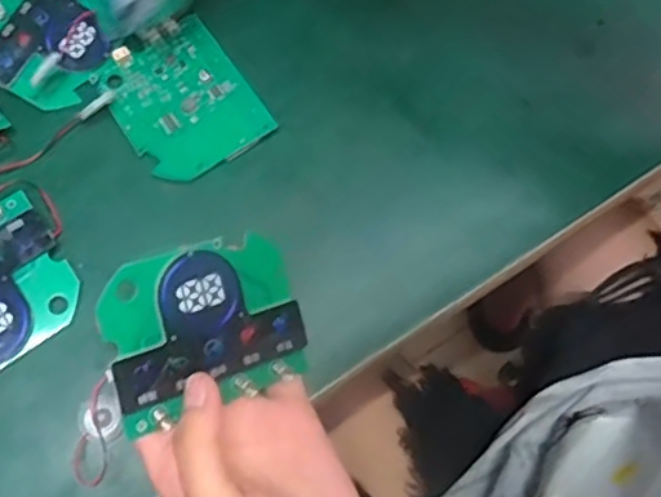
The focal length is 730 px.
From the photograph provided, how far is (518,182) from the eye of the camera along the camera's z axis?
0.390m

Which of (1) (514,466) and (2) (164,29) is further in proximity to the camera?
(1) (514,466)

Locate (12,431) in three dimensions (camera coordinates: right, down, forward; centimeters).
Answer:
(-13.7, 7.8, 31.8)

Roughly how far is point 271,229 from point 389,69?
0.363 feet

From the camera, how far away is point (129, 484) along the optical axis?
0.324 meters

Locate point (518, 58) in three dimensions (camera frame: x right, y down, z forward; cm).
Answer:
(10.6, -10.9, 41.0)

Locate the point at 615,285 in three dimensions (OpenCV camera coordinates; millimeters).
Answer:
(231, 27, 624)

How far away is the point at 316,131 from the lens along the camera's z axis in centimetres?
37.2

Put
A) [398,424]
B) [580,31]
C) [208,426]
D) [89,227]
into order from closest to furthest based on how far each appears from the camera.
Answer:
[208,426]
[89,227]
[580,31]
[398,424]

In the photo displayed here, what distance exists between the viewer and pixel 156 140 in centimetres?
36.0

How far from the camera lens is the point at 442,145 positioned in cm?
38.6

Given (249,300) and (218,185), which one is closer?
(249,300)

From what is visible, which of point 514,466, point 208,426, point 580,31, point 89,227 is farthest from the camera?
point 514,466

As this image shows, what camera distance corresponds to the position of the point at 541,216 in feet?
1.269

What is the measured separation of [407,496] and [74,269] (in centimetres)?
30.0

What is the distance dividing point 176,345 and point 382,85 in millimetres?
178

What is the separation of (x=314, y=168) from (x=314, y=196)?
0.015 m

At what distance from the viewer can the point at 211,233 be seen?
357 mm

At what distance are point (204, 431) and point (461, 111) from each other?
0.721ft

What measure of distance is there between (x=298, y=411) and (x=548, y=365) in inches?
14.80

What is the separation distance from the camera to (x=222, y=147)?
0.362 m

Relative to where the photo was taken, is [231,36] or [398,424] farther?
[398,424]

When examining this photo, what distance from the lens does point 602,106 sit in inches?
16.28
